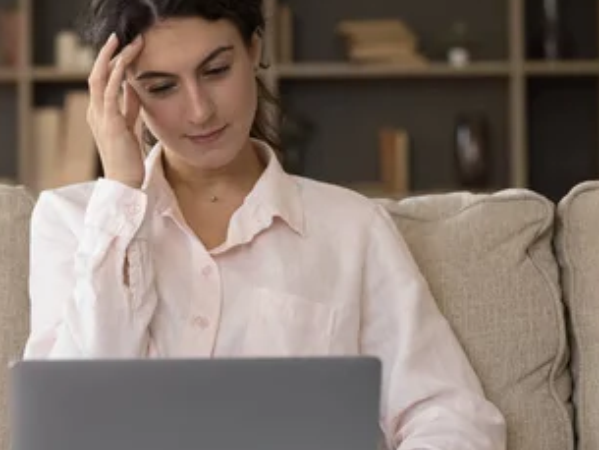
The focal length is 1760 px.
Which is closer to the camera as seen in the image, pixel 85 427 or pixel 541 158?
pixel 85 427

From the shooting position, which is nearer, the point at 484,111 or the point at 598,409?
the point at 598,409

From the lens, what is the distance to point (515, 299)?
216cm

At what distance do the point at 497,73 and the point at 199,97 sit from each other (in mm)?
3044

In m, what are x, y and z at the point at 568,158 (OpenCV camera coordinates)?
(0.80, -0.20, 5.32)

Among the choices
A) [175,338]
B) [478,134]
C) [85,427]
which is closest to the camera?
[85,427]

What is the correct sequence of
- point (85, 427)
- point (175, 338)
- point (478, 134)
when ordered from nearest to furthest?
point (85, 427)
point (175, 338)
point (478, 134)

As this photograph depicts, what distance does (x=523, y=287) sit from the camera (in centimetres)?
217

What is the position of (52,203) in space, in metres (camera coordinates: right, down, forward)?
(-0.30, -0.03, 2.14)

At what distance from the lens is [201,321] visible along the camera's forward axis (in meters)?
2.03

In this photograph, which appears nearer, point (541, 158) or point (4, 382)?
point (4, 382)

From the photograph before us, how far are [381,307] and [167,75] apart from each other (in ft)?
1.29

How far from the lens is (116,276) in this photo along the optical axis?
78.8 inches

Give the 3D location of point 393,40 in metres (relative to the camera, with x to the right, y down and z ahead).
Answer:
(0.28, -0.54, 5.20)

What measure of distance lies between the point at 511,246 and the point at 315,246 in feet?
0.82

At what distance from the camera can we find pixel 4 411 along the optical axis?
6.74 ft

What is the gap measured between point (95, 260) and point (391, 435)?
40cm

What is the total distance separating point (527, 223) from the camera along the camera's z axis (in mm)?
2218

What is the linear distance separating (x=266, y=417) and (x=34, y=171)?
366 centimetres

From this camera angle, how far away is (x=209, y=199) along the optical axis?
2240 mm

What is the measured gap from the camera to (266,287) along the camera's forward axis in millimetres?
2069

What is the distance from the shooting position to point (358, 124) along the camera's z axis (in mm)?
5312

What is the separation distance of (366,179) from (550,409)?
3.19m
